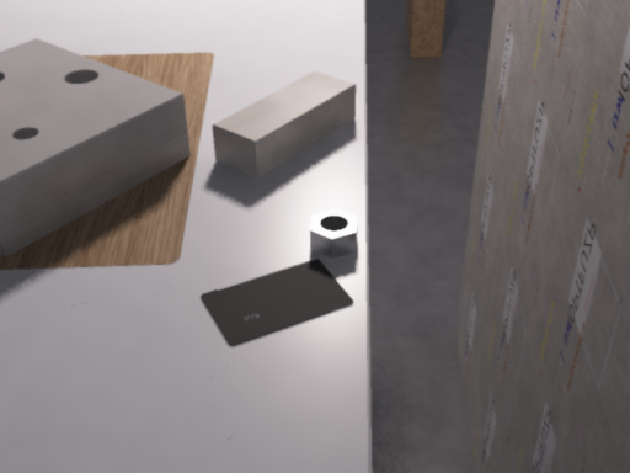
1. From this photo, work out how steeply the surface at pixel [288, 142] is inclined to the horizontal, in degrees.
90
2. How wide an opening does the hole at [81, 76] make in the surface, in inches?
1.1
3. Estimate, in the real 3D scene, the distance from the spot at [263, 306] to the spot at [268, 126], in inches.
7.2
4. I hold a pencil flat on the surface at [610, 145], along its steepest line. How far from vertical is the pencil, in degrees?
0
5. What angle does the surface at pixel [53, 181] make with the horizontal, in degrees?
90
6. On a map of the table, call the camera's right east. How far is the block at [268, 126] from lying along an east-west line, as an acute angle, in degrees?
51
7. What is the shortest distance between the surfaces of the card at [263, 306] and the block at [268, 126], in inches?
4.5
